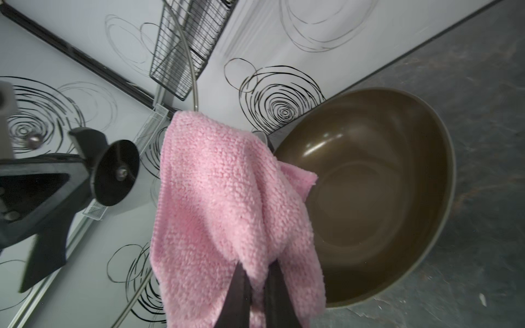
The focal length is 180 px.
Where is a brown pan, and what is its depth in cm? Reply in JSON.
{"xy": [372, 141], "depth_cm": 29.7}
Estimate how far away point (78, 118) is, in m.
0.681
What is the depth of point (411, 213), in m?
0.206
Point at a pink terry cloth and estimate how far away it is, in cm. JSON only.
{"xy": [232, 214], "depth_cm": 8.2}
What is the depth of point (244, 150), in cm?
9.0
